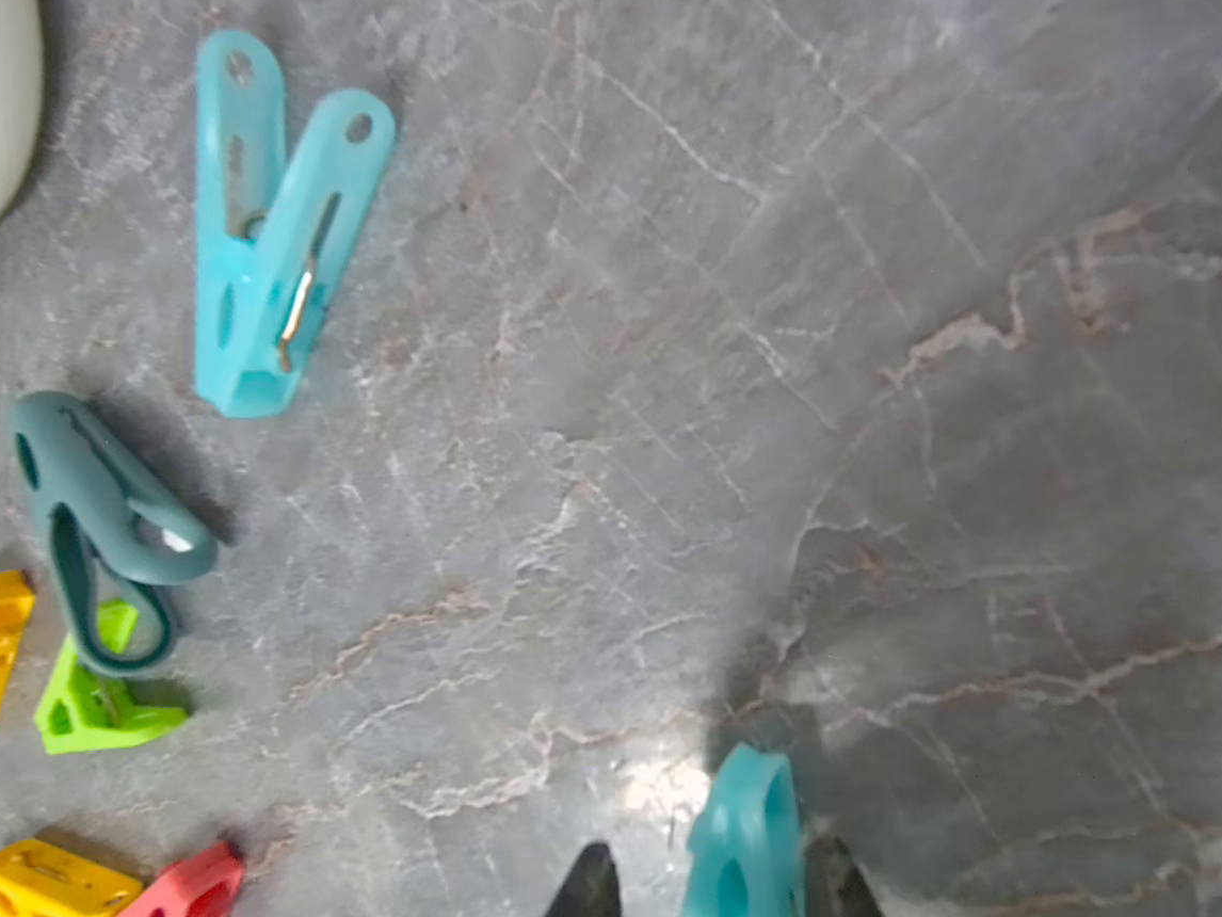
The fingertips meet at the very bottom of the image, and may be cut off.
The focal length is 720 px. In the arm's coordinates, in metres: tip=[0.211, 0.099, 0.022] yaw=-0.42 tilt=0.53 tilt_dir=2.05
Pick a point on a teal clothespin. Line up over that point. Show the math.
Teal clothespin: at (282, 212)
Where the gripper would land: (738, 834)
Gap right in the image ~ -0.069 m
Gap up in the image ~ 0.085 m
Image right, in the arm's axes = (cos(yaw), sin(yaw)) = (cos(-0.42), sin(-0.42)) = (0.913, -0.408)
Image up, in the arm's axes = (-sin(yaw), cos(yaw)) = (0.408, 0.913)
Move = gap right * image right + gap up * image up = -0.069 * (0.913, -0.408) + 0.085 * (0.408, 0.913) = (-0.028, 0.106) m
Goal = tip + move = (0.211, 0.099) + (-0.028, 0.106) = (0.183, 0.205) m
Distance to move = sqrt((-0.028)**2 + 0.106**2) = 0.110 m
Already lined up (within 0.02 m)? 0.110 >= 0.02, so no
